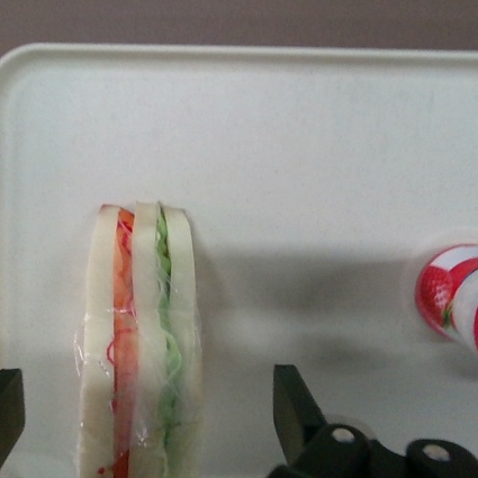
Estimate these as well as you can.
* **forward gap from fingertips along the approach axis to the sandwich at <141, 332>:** 0.015m.
